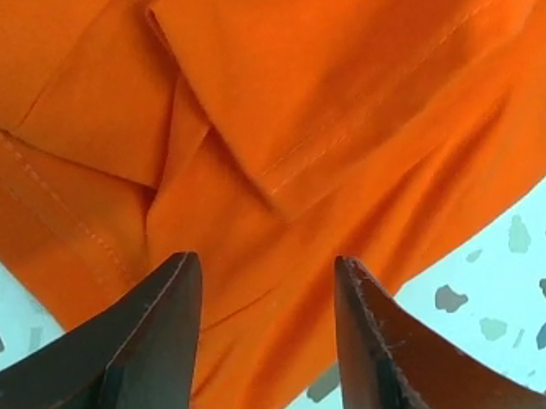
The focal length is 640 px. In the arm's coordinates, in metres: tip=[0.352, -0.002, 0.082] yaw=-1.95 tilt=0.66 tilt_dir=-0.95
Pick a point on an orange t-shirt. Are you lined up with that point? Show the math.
Orange t-shirt: pixel (307, 12)
Spot straight below the gripper: (199, 188)
Gap right in the image ≈ 0.033 m
Gap up in the image ≈ 0.054 m
Image right, in the arm's axes = (cos(yaw), sin(yaw)) = (cos(-1.95), sin(-1.95)) = (-0.370, -0.929)
Image up, in the arm's axes = (-sin(yaw), cos(yaw)) = (0.929, -0.370)
Move = gap right × image right + gap up × image up = 0.033 × (-0.370, -0.929) + 0.054 × (0.929, -0.370) = (0.038, -0.051) m
Goal = tip + move = (0.352, -0.002) + (0.038, -0.051) = (0.390, -0.053) m
Length of the move = √(0.038² + (-0.051)²) = 0.064 m
Lined up (within 0.02 m)? 0.064 ≥ 0.02, so no
